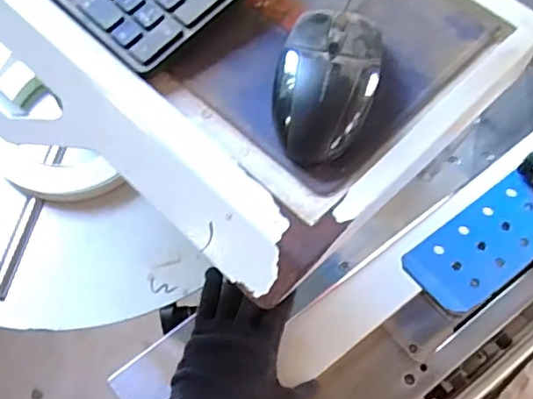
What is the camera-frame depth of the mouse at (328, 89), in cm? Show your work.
Edges: (351, 11), (300, 167)
Actual size across the line of sight ≈ 10.0 cm
Size in pixels = √((351 − 300)² + (167 − 11)²) = 164 px
Focal length ≈ 560 px
Distance = focal length × actual size / size in pixels = 560 × 10.0 / 164 = 34.1 cm
